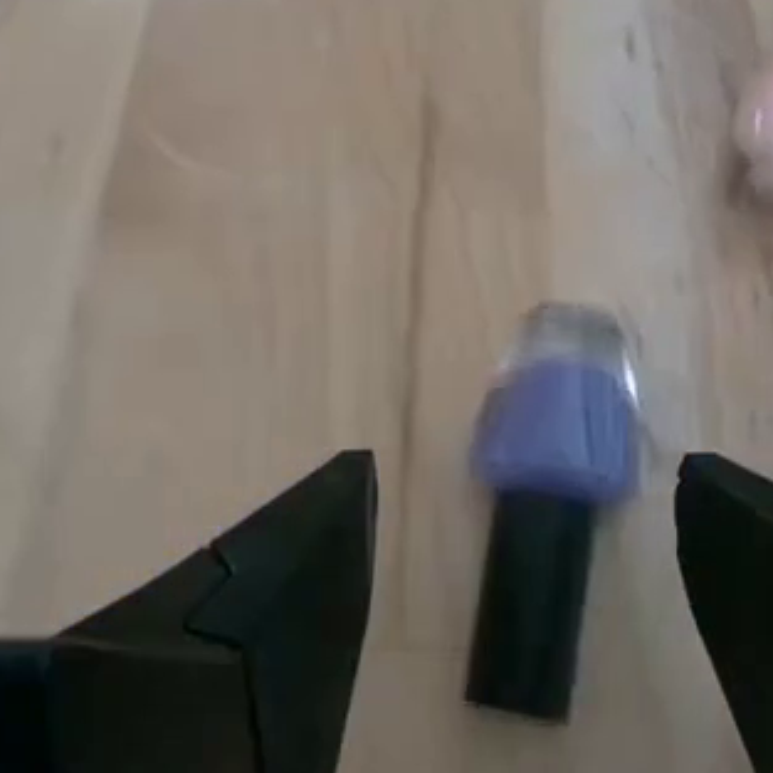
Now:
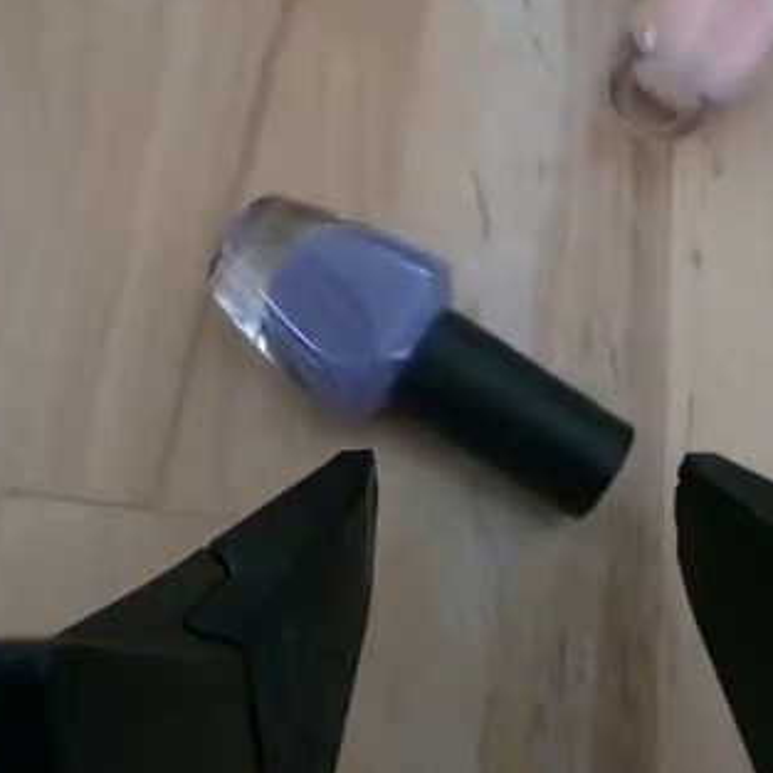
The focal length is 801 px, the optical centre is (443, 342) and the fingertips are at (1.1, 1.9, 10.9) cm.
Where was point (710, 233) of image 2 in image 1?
out of view
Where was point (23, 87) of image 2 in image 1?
[220, 289]
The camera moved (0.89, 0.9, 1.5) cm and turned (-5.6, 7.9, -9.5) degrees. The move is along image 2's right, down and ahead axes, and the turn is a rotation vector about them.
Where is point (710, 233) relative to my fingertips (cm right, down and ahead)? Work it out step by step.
Match in image 1: out of view, so can't triangulate
Depth ≈ 13.8 cm
Right of the camera = (x - centre x) · depth / focal length = (710 - 443) · 13.8 / 801 = 4.6 cm
Down from the camera = (y - centre y) · depth / focal length = (233 - 342) · 13.8 / 801 = -1.9 cm
Offset = (right, down, depth) - fingertips = (4.6, -1.9, 13.8) - (1.1, 1.9, 10.9) = (3.5, -3.8, 2.9) cm
Would the fingertips close on that exact spot? no
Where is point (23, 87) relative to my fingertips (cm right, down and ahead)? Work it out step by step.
Match in image 1: (220, 289)
Lens distortion: small
Without the rotation = (220, 289) rotated by (5.6, -7.9, 9.5) degrees = (111, 157)
Disparity in x = 111 - 23 = 88 px
Pixels from centre = 111 - 443 = -332 px
Depth = (focal length · move right - pixels from centre · move ahead) / disparity = (801 · 0.89 - (-332) · 1.5) / 88 = (712.89 - (-498)) / 88 = 1210.89 / 88 = 13.8 cm
Right of the camera = (x - centre x) · depth / focal length = (23 - 443) · 13.8 / 801 = -7.2 cm
Down from the camera = (y - centre y) · depth / focal length = (87 - 342) · 13.8 / 801 = -4.4 cm
Offset = (right, down, depth) - fingertips = (-7.2, -4.4, 13.8) - (1.1, 1.9, 10.9) = (-8.3, -6.3, 2.9) cm
Would the fingertips close on that exact spot? no
